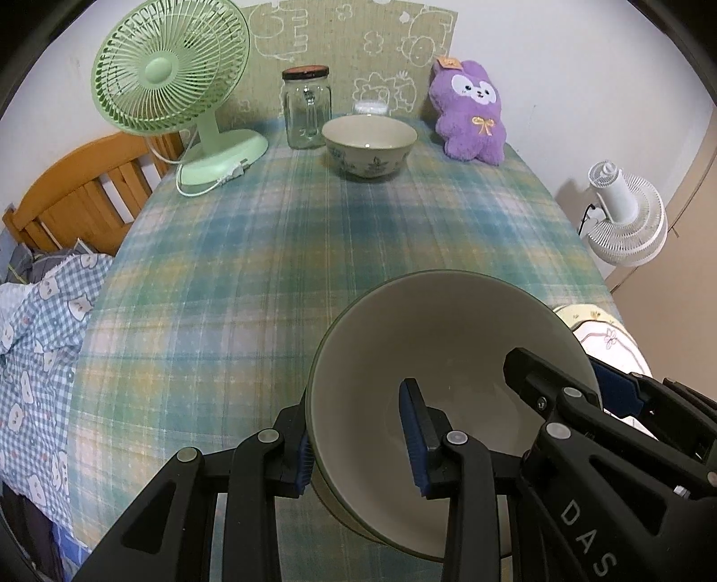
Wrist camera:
Q: Tell me the distance from the viewpoint to point 464,448. (in inches)
A: 2.6 in
Q: Less than 22 in between the lens and point 489,130? Answer yes or no.
A: yes
Q: Am I right that point 230,427 is closer to the camera than point 291,151, or not? Answer yes or no.
A: yes
Q: I'm wondering how far point 330,447 is from point 291,151. (in inches)
A: 17.8 in
Q: From where this photo was taken, how far away is point 227,278 in inches?
A: 10.1 in
Q: how far away is point 227,278 from point 230,427
(in inches)
A: 5.8 in
Q: How far away does point 596,273 sit from the point where this was shot in inches?
A: 11.6 in
